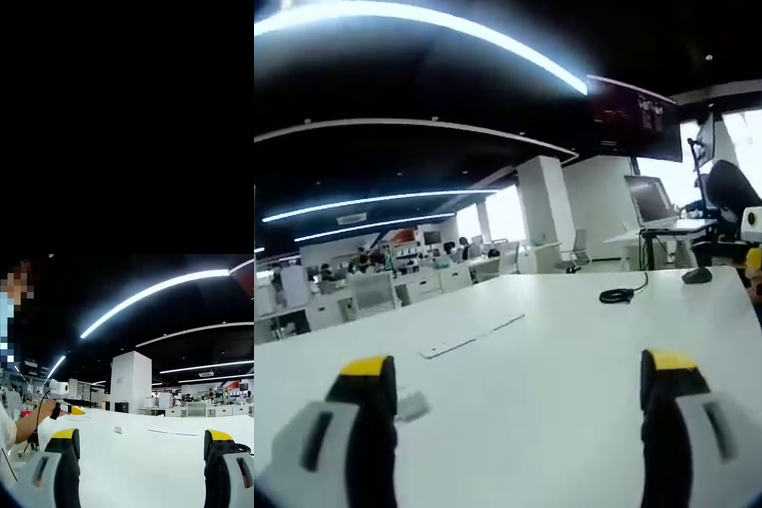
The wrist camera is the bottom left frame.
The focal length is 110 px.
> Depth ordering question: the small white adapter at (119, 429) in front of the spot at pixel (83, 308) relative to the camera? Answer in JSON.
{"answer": true}
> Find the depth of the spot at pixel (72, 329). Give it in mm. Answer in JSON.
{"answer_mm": 2724}
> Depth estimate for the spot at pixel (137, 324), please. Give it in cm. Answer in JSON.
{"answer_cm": 257.3}
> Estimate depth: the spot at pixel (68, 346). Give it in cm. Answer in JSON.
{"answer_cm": 356.8}
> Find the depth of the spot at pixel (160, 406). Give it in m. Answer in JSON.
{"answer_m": 2.710}
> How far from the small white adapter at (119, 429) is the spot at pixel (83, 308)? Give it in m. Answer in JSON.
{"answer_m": 2.596}
